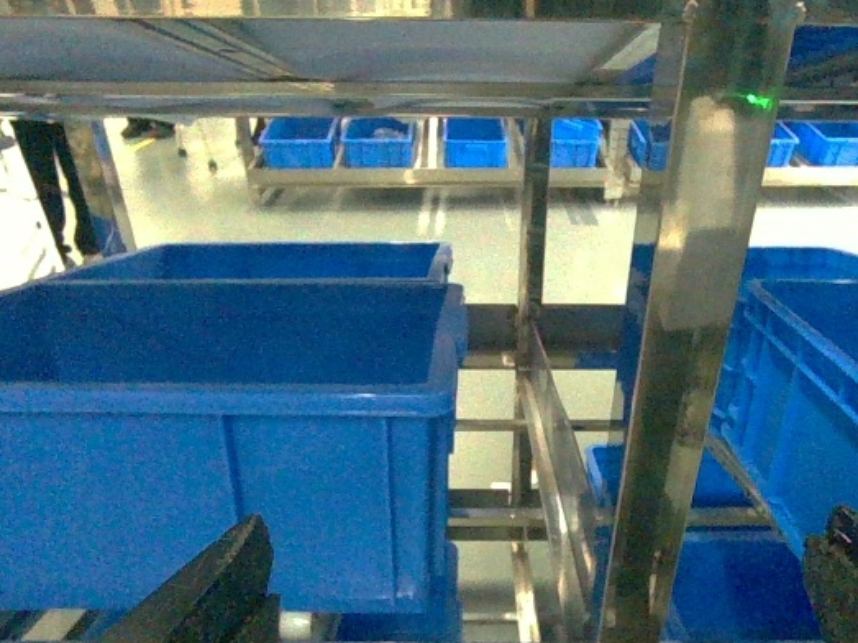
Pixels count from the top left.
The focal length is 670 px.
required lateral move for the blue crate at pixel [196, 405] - Left
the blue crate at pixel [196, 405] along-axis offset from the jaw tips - 252 millimeters
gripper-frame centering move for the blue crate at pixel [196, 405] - Left by 180 millimeters, down by 143 millimeters
